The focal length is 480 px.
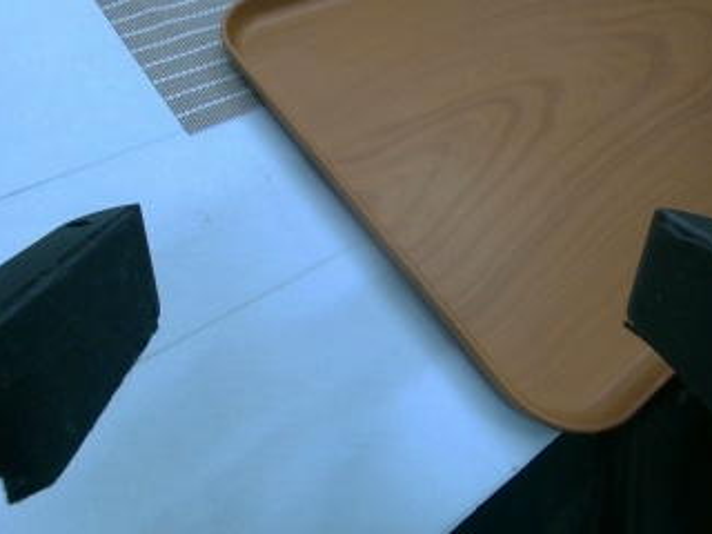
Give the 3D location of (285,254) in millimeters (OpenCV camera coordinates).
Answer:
(-29, -5, 200)

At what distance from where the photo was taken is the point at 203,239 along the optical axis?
0.20 metres

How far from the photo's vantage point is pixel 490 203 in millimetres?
223

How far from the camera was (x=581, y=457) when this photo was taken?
0.17 meters

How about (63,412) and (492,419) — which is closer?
(63,412)

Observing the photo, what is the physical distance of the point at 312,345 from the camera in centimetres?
18.3

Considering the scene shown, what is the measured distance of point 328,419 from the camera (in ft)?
0.56

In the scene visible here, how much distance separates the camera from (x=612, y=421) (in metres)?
0.17

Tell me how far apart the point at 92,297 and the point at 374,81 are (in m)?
0.21

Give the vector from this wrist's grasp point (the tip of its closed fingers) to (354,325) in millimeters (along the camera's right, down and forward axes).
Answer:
(-6, 28, 81)

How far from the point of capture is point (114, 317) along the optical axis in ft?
0.25

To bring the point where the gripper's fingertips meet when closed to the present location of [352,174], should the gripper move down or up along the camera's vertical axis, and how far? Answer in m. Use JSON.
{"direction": "up", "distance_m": 0.037}

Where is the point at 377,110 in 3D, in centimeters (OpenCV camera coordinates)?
(1.1, -7.9, 24.2)

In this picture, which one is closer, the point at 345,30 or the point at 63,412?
the point at 63,412

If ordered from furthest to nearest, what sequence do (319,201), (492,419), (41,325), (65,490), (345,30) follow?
1. (345,30)
2. (319,201)
3. (492,419)
4. (65,490)
5. (41,325)

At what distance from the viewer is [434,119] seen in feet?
0.80

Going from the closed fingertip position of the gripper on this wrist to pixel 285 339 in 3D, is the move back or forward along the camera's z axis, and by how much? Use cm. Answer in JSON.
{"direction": "forward", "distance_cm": 7.5}

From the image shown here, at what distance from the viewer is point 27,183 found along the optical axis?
19.9cm

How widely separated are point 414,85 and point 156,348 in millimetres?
179

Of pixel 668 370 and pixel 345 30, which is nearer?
pixel 668 370

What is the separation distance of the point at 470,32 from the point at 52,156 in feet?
0.75

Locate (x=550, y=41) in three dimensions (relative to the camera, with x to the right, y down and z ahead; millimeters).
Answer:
(116, -135, 285)

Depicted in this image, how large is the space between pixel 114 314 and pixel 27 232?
0.15 m

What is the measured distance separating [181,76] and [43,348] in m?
0.21

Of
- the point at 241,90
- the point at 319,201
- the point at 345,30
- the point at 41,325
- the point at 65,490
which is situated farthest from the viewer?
the point at 345,30

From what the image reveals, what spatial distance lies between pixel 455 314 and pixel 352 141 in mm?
96

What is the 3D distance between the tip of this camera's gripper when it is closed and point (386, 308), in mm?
90
